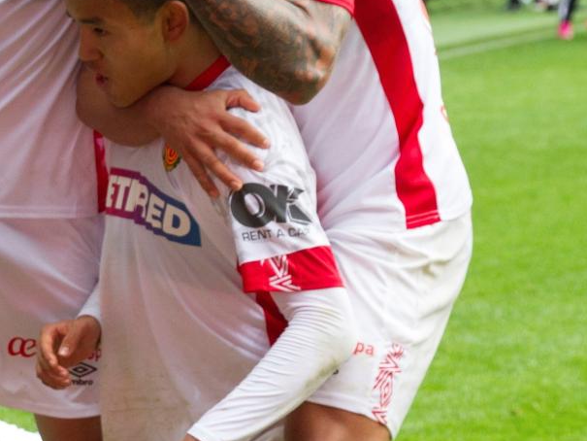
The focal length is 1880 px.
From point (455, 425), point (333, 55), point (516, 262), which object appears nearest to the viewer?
point (333, 55)

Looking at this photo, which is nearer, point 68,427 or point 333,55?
point 333,55

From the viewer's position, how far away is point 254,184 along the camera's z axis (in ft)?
9.58

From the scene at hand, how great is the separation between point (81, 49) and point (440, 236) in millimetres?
686

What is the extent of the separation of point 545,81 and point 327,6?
476 inches

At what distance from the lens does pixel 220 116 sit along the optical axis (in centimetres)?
297

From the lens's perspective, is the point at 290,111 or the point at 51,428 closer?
the point at 290,111

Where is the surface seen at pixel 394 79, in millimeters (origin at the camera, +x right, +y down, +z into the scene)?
(169, -237, 3169)

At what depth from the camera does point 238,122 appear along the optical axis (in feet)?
9.69

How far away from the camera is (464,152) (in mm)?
11143

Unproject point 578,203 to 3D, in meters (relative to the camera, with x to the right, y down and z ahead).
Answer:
(1.41, -0.08, 9.40)

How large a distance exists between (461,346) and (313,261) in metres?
3.84

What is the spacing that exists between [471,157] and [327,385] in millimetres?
7959

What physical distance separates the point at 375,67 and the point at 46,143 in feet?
2.36

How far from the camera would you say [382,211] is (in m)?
3.13

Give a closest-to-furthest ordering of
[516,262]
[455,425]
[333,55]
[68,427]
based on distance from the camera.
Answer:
[333,55]
[68,427]
[455,425]
[516,262]

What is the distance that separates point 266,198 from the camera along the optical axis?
2.91 m

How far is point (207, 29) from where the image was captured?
2.85 metres

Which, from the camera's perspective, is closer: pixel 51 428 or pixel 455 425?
pixel 51 428

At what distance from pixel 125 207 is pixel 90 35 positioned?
0.35 m

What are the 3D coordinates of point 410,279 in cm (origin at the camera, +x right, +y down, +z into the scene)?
(20, 10, 318)

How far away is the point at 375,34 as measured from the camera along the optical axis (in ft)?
10.4

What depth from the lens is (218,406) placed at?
286cm
